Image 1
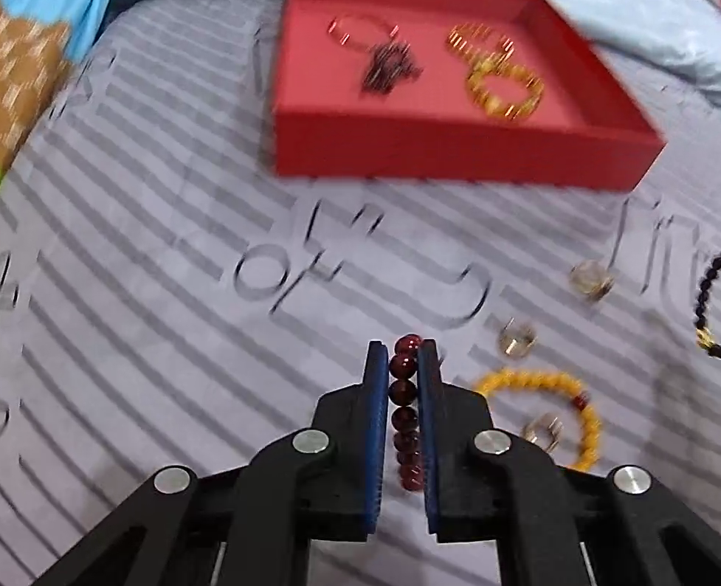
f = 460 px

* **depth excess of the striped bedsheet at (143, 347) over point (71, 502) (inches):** 1.6
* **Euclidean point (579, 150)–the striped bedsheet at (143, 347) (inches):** 9.9
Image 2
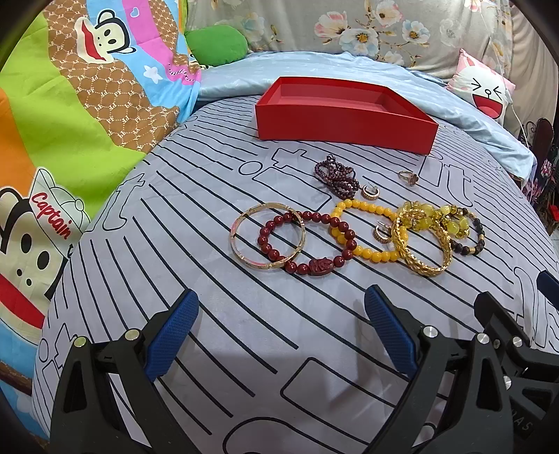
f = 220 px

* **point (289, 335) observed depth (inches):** 4.5
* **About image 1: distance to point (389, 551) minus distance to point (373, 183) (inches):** -3.5
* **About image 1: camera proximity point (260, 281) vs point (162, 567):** point (162, 567)
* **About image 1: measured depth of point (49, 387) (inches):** 6.5
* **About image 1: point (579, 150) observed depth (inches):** 9.2
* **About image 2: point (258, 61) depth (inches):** 28.5
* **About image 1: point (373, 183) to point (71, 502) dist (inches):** 8.7
